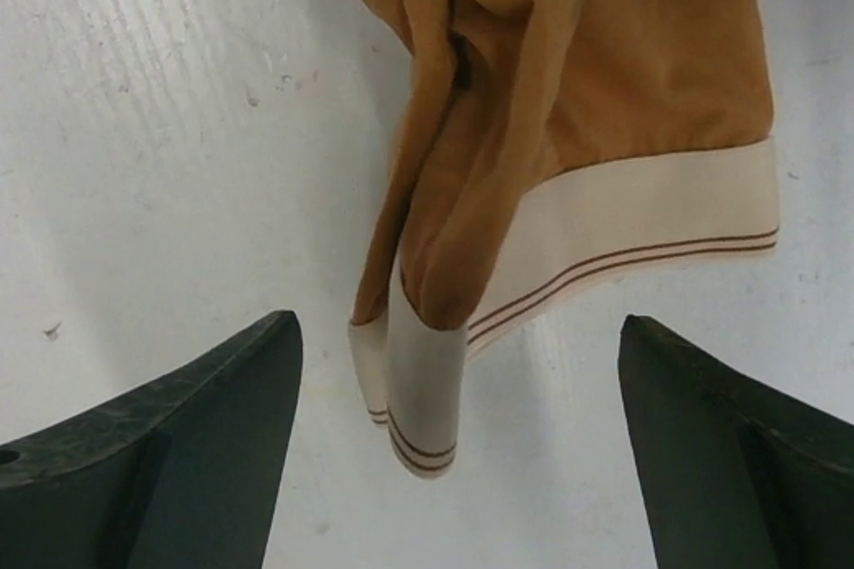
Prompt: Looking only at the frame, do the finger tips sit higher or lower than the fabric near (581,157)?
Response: Lower

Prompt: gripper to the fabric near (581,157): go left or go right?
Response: right

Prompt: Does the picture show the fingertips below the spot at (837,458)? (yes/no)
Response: No

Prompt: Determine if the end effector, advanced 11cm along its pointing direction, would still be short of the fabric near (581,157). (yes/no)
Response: No

